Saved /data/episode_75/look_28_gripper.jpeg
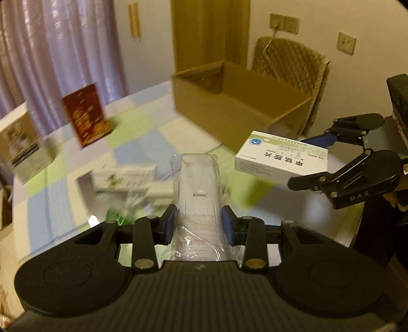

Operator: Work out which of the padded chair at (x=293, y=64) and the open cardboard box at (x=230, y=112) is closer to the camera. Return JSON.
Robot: {"estimate": "open cardboard box"}
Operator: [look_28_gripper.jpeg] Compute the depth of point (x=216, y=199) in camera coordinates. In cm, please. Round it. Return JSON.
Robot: {"estimate_cm": 16}
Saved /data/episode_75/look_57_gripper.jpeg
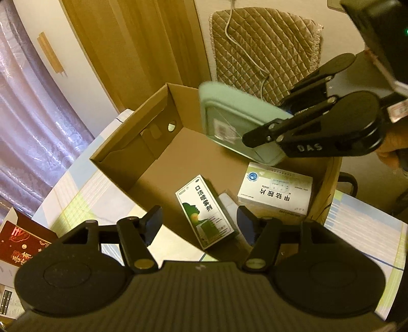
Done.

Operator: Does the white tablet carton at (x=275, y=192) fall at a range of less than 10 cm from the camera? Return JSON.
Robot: {"estimate": false}
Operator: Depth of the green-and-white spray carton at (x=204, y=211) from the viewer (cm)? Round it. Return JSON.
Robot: {"estimate_cm": 29}
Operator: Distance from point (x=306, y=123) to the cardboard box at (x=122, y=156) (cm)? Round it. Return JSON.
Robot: {"estimate_cm": 31}
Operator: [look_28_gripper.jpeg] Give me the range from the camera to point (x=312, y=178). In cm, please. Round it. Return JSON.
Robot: {"estimate_cm": 18}
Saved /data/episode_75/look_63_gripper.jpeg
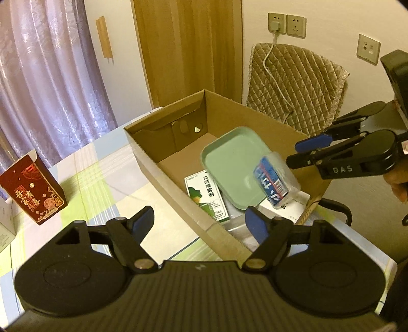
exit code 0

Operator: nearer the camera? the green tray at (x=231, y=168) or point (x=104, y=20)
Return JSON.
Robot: {"estimate": "green tray at (x=231, y=168)"}
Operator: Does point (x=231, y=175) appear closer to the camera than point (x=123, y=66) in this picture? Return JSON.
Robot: {"estimate": true}
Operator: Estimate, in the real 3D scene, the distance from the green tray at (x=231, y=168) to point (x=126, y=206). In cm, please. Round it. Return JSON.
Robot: {"estimate_cm": 23}
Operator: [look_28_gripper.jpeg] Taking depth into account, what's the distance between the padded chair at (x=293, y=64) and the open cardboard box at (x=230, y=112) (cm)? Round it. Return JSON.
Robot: {"estimate_cm": 65}
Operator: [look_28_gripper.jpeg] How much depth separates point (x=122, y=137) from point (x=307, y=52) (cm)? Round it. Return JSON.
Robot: {"estimate_cm": 15}
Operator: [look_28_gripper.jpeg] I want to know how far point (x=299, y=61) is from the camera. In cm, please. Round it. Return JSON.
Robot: {"estimate_cm": 73}
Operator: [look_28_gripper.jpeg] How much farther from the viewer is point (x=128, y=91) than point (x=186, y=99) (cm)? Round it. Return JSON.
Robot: {"estimate_cm": 101}
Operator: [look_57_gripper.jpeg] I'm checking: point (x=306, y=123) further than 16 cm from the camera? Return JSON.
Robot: {"estimate": false}
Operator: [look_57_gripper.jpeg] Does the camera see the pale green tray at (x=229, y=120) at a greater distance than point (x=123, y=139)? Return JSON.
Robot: {"estimate": false}
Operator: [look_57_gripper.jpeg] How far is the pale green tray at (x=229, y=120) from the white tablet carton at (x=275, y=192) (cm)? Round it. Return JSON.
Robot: {"estimate_cm": 16}
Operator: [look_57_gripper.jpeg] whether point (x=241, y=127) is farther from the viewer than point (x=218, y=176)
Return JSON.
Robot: {"estimate": false}
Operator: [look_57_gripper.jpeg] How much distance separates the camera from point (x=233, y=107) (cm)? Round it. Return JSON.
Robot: {"estimate_cm": 19}
